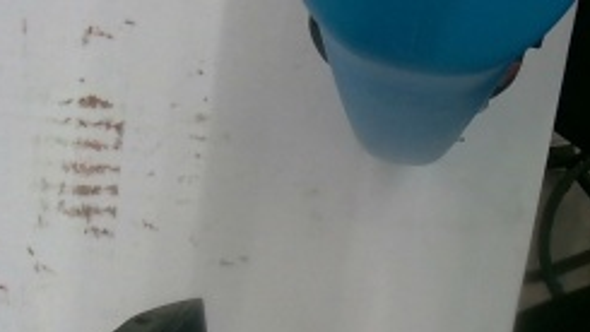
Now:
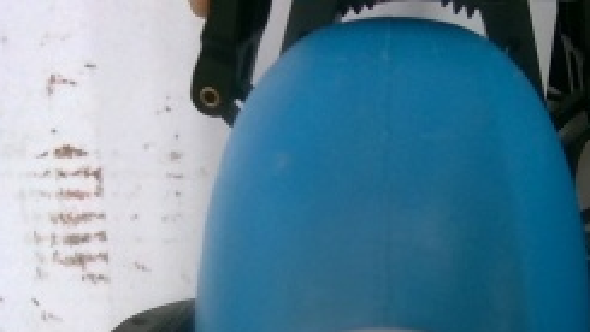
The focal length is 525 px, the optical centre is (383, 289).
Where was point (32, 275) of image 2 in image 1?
[32, 223]
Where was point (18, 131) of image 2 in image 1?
[44, 76]
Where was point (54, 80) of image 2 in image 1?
[91, 32]
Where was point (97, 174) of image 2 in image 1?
[119, 127]
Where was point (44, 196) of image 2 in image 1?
[60, 143]
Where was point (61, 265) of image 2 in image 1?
[65, 216]
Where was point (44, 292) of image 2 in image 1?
[42, 242]
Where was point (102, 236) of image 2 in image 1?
[113, 190]
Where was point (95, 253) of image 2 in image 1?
[103, 207]
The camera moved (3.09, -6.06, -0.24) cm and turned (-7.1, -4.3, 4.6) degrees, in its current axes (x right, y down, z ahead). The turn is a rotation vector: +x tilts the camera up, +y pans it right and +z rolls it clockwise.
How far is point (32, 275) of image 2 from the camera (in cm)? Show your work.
In image 1: (32, 223)
Lens distortion: small
With the camera's turn undone = (32, 223) rotated by (7.1, 4.3, -4.6) degrees = (74, 187)
Disparity in y = 187 - 275 = -88 px
Pixels from centre = 187 - 289 = -102 px
Depth = (focal length * move down - pixels from centre * move ahead) / disparity = (525 * (-6.06) - (-102) * (-0.24)) / (-88) = (-3181.5 - 24.48) / (-88) = -3205.98 / (-88) = 36.4 cm
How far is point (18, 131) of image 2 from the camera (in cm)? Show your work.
In image 1: (44, 76)
Lens distortion: small
With the camera's turn undone = (44, 76) rotated by (7.1, 4.3, -4.6) degrees = (62, 36)
Disparity in y = 36 - 131 = -95 px
Pixels from centre = 36 - 289 = -253 px
Depth = (focal length * move down - pixels from centre * move ahead) / disparity = (525 * (-6.06) - (-253) * (-0.24)) / (-95) = (-3181.5 - 60.72) / (-95) = -3242.22 / (-95) = 34.1 cm
